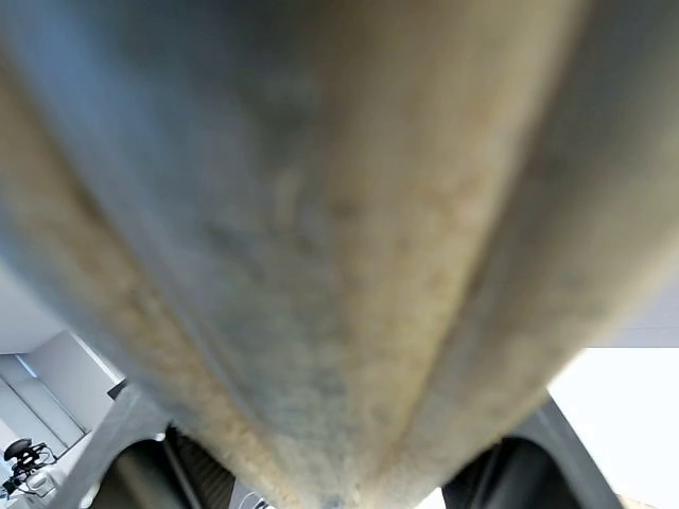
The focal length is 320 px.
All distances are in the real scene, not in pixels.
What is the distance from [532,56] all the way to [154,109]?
0.155 feet

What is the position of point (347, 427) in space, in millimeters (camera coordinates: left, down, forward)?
(-2, 28, 58)

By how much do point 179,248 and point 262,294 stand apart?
13 mm

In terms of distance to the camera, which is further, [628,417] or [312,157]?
[628,417]

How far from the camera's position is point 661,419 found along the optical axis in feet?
1.026

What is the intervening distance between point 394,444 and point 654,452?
15.47 inches

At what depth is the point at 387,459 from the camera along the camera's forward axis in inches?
2.45

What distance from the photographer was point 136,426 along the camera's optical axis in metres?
0.055

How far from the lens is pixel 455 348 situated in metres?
0.051

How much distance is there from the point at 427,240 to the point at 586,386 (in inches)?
19.10

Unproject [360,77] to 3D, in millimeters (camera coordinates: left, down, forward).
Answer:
(-3, -24, 39)

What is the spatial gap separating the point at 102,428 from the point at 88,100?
0.169ft

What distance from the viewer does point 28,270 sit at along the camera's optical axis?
0.154ft

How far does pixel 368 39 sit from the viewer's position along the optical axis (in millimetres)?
38

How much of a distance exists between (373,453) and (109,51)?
7.5 cm

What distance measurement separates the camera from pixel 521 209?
44 millimetres

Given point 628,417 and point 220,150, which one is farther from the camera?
point 628,417

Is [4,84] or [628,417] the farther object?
[628,417]

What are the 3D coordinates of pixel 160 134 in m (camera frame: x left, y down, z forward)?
(0.023, -0.018, 0.042)

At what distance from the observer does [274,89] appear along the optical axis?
0.129ft

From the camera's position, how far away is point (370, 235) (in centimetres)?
4.4
